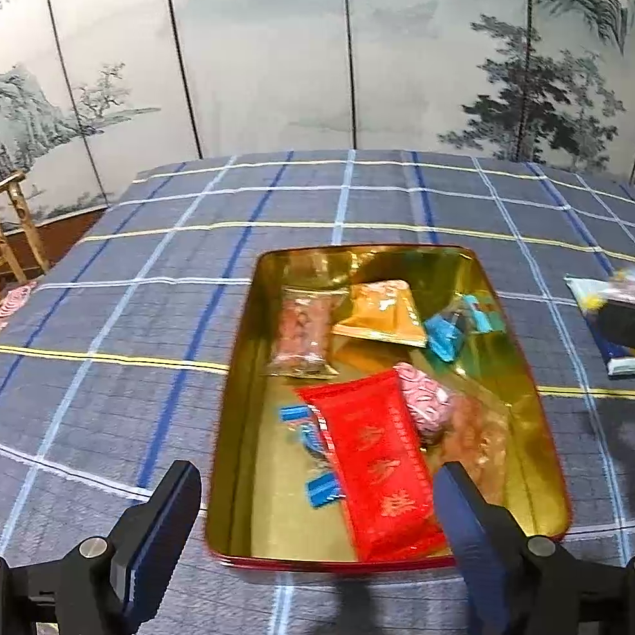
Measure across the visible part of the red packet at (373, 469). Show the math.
True span ≈ 4.9 cm
Edges: (337, 480), (424, 454)
Span in pixels = sqrt((424 - 337)^2 + (480 - 454)^2) = 91 px
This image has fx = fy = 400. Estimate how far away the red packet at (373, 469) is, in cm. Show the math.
Depth = focal length * true span / span in pixels = 400 * 4.9 / 91 = 21.5 cm
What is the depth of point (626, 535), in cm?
17.6
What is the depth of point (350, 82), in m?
0.907
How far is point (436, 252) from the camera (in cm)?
30.1
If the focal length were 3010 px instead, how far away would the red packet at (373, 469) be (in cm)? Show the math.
Depth = focal length * true span / span in pixels = 3010 * 4.9 / 91 = 162.1 cm
